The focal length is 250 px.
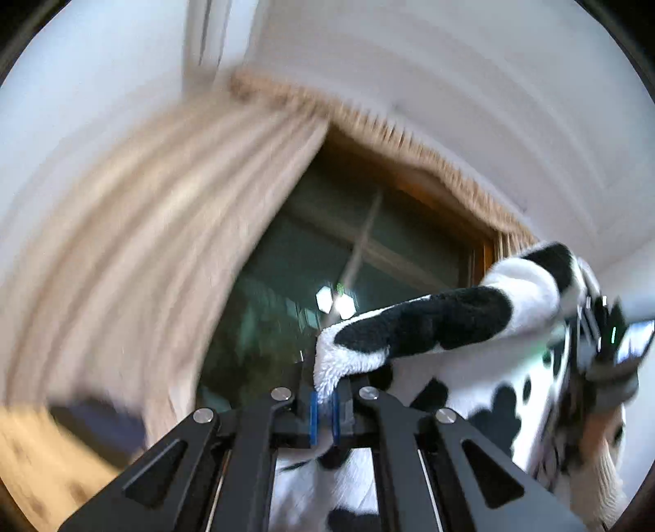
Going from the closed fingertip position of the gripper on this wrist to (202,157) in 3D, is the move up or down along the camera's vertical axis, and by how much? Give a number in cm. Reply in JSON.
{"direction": "up", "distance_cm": 49.9}

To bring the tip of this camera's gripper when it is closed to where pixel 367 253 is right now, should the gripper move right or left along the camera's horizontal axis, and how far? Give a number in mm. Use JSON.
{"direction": "right", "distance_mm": 223}

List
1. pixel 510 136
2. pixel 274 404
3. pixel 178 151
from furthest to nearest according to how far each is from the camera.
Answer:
1. pixel 510 136
2. pixel 178 151
3. pixel 274 404

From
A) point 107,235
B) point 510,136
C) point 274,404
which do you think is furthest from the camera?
point 510,136

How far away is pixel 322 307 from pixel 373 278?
29.5 centimetres

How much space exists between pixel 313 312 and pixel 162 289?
0.584 metres

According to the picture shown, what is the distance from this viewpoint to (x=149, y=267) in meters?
0.629

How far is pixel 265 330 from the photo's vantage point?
918 mm

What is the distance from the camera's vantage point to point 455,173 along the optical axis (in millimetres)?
1291

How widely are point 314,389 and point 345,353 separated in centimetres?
1.7

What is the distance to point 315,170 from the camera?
1.330 m

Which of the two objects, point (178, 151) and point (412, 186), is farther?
point (412, 186)

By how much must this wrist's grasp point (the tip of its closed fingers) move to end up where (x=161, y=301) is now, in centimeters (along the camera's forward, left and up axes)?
(48.0, 45.3, -3.4)

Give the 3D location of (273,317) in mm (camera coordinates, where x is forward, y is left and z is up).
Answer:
(949, 184, -152)

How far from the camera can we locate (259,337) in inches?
35.46

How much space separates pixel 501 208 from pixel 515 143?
1.568 ft

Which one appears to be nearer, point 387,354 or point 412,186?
point 387,354

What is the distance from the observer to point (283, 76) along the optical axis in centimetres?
118.4

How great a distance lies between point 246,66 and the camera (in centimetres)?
113.6

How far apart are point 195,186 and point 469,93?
5.105ft

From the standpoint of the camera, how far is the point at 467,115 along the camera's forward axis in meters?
1.125

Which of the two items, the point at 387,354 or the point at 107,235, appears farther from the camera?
the point at 107,235

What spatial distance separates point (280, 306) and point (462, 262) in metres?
1.185

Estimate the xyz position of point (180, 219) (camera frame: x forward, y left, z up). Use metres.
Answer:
(0.714, 0.457, 0.190)

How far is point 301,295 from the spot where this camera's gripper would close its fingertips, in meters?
0.896

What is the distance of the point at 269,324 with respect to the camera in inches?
36.72

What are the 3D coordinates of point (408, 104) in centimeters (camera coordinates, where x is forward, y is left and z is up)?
(123.7, -54.3, 108.0)
